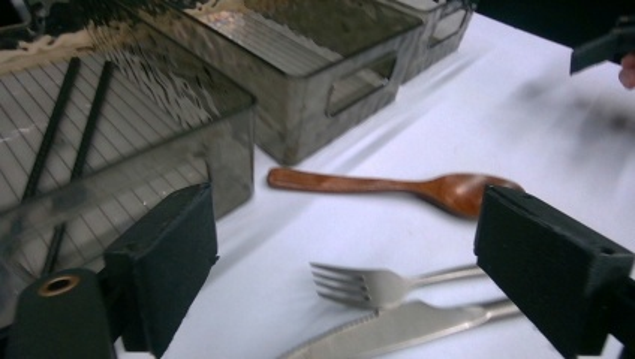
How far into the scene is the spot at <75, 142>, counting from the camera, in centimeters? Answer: 23.4 cm
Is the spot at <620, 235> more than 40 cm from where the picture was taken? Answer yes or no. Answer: no
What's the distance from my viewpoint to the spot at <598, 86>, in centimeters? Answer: 39.7 cm
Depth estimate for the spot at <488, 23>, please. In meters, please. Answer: 0.498 m
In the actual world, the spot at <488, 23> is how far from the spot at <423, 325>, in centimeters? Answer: 50.0 cm
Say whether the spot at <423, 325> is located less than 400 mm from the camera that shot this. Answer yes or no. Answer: yes
